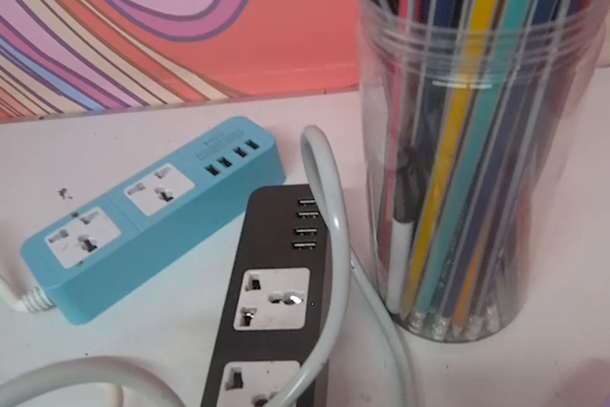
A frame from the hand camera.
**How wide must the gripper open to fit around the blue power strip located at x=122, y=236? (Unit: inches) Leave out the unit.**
2.3

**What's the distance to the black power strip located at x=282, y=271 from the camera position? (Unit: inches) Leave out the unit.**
9.5

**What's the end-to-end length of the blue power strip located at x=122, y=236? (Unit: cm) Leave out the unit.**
15.7

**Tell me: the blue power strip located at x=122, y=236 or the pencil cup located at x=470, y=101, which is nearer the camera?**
pencil cup

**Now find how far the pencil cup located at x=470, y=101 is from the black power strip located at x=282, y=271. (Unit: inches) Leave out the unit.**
5.1

